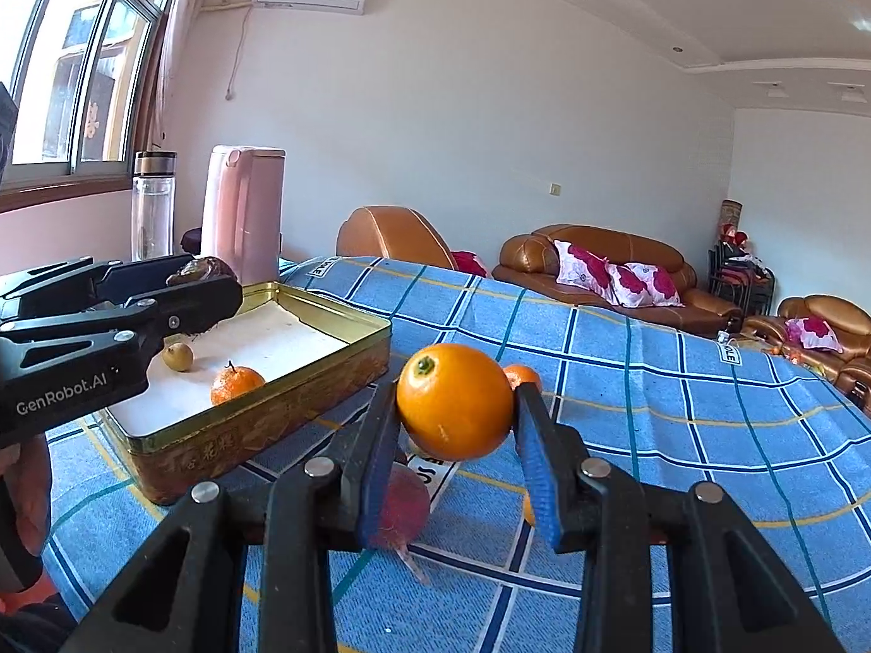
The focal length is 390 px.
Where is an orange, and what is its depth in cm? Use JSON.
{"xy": [454, 395], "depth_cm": 9.9}
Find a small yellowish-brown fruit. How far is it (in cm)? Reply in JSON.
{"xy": [177, 355], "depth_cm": 28.6}
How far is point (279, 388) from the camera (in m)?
0.246
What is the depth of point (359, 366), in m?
0.343
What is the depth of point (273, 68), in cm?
207.0
